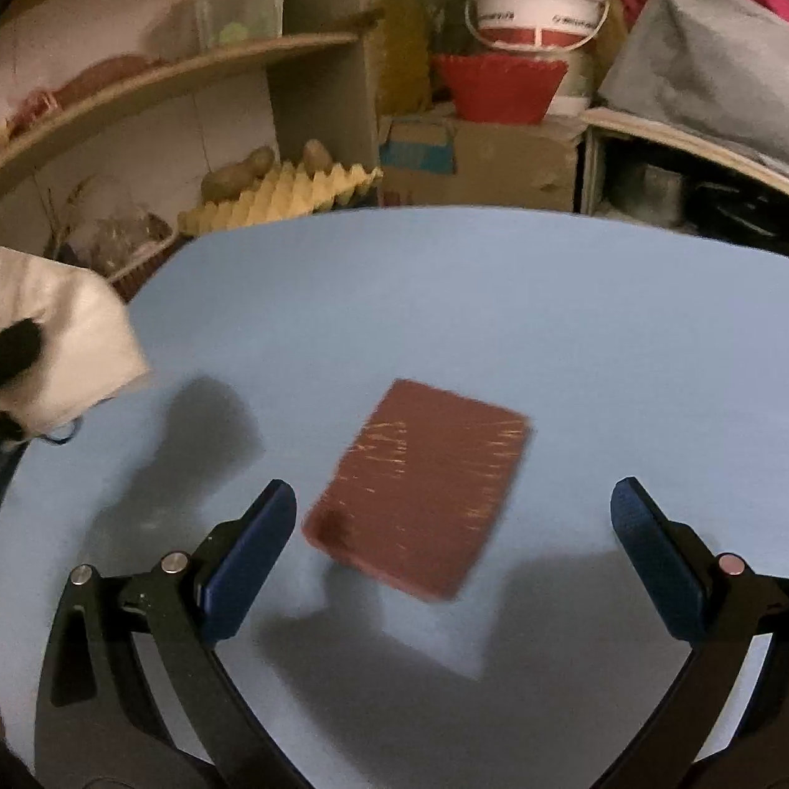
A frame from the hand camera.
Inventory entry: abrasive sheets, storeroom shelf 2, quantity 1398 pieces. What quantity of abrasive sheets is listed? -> The listed quantity is 1398 pieces.
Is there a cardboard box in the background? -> Yes, there is a cardboard box in the background.
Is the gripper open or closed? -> The gripper is open.
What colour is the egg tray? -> The egg tray is yellow.
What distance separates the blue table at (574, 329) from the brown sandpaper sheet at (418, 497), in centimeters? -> 13.4
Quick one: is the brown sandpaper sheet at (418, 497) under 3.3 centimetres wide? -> no
